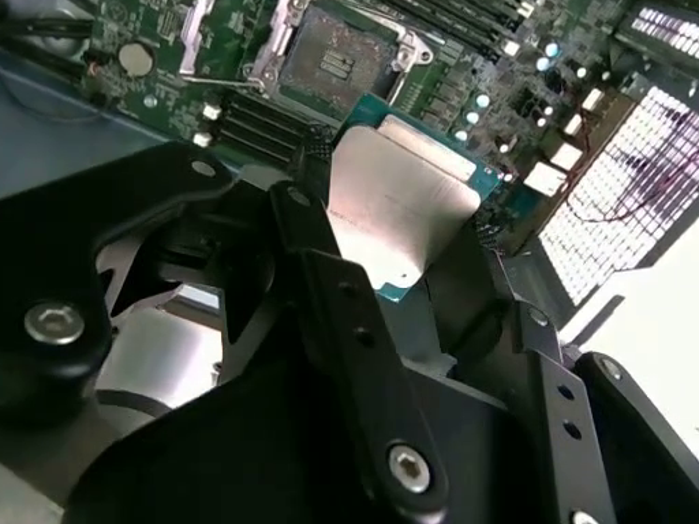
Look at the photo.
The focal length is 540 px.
The spot at column 459, row 489 — depth, in m? A rough figure will do.
0.07
Do you think the spot at column 369, row 255 or the spot at column 529, row 101 is closer to the camera?
spot at column 369, row 255
What's the depth of the spot at column 362, row 78 in this frame, in m? A rough figure will do.
0.33
The spot at column 587, row 198: more than 0.15 m from the lens or not? Yes or no?
yes
the depth at the spot at column 240, row 7, in m? A rough figure will do.
0.31
